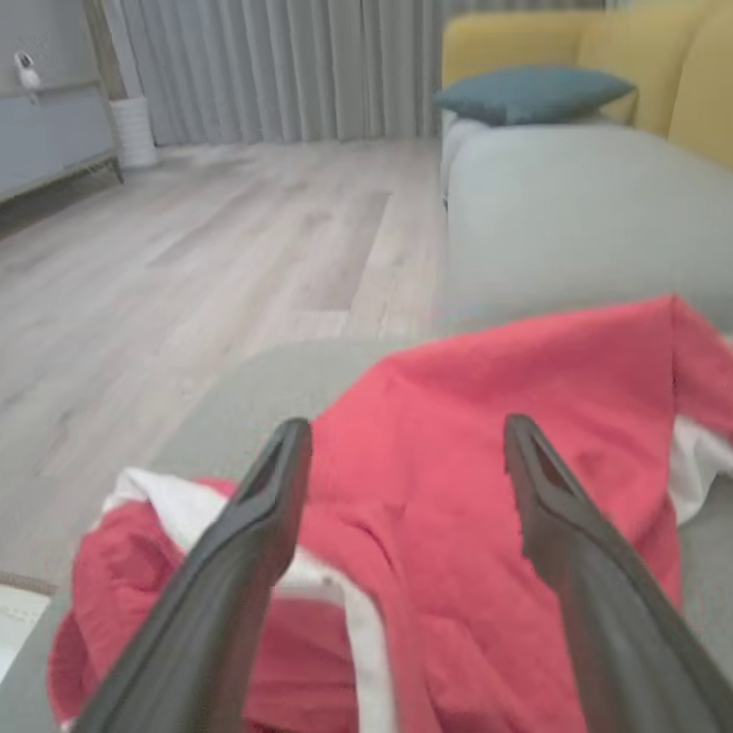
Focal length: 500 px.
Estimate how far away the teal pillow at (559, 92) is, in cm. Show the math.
Physical size ~ 62.0 cm
Edge pixels: (436, 101), (633, 87)
Size in pixels = sqrt((633 - 436)**2 + (101 - 87)**2) = 197 px
Distance = focal length * physical size / size in pixels = 500 * 62.0 / 197 = 157.4 cm
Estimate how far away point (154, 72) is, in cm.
325.2
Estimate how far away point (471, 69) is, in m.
2.425
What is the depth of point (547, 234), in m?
0.656
